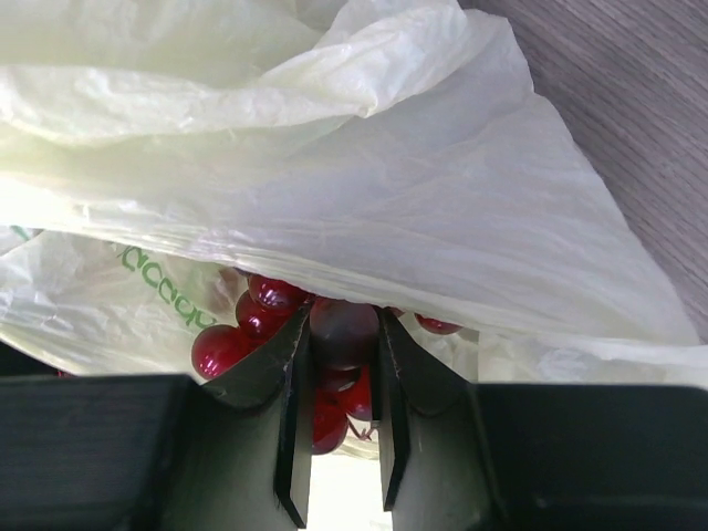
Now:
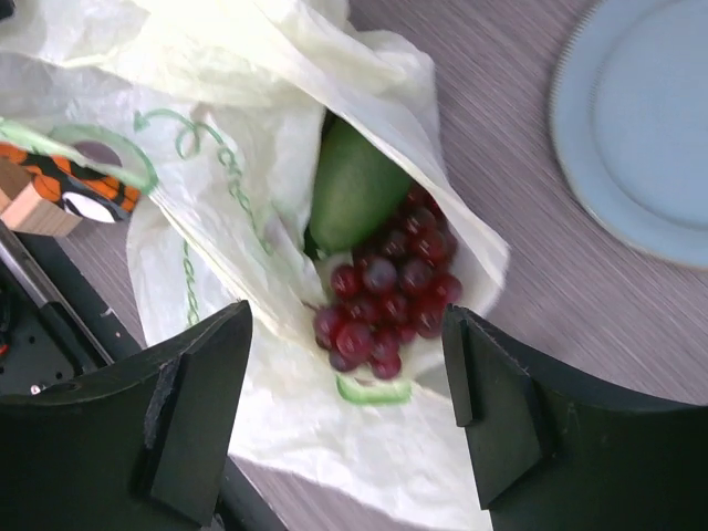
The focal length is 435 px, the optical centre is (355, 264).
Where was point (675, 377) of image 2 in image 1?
out of view
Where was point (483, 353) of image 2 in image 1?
on the gripper
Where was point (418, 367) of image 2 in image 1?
hidden
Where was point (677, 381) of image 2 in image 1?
out of view
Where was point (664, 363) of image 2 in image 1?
out of view
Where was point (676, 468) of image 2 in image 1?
on the gripper
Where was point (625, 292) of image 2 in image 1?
out of view
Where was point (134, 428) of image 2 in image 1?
on the gripper
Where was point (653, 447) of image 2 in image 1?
on the gripper
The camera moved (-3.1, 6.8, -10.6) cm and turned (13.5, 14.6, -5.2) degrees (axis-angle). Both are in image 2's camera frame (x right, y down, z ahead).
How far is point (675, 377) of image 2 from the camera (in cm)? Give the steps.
In image 1: out of view, so can't triangulate
Depth ≈ 29.7 cm
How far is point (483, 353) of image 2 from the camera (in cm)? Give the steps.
In image 1: it moves with the camera, so can't triangulate
Depth ≈ 10.6 cm
